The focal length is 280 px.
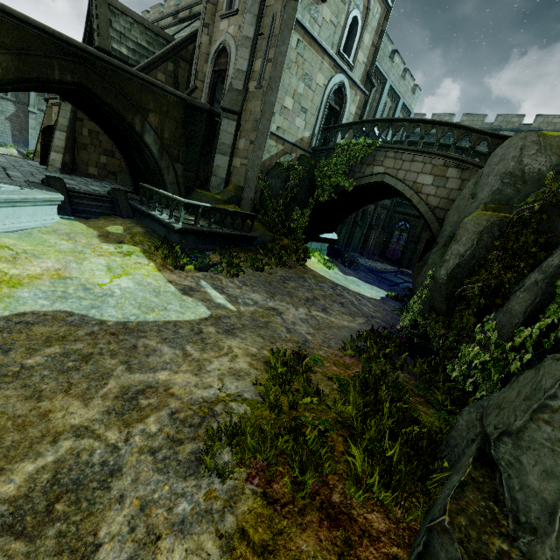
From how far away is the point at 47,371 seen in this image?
13.5 feet

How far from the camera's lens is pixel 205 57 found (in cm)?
1560

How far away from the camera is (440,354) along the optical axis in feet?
25.2

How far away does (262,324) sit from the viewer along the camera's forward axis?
7645 mm

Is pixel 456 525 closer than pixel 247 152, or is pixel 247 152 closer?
pixel 456 525

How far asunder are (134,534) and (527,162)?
11105mm

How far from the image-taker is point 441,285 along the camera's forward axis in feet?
25.8

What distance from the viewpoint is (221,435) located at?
3.70 meters

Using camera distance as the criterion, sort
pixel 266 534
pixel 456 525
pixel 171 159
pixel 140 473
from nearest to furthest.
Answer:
1. pixel 456 525
2. pixel 266 534
3. pixel 140 473
4. pixel 171 159

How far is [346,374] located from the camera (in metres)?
6.12

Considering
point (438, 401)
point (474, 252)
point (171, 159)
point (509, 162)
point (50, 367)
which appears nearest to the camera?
point (50, 367)

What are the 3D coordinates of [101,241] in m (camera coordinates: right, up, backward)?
(-5.93, 1.26, -9.28)

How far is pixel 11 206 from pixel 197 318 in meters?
6.45

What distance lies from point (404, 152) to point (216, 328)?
450 inches

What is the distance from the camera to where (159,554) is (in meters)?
2.53

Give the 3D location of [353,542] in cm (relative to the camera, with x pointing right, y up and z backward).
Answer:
(68, -243, -259)

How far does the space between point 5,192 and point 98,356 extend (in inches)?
271

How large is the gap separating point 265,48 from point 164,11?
2082 cm

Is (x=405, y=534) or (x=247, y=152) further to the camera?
(x=247, y=152)

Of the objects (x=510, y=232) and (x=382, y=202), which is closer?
(x=510, y=232)

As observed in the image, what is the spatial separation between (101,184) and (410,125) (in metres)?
16.6

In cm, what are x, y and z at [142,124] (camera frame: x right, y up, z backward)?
(-567, 639, -1152)

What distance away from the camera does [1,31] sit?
8.23m
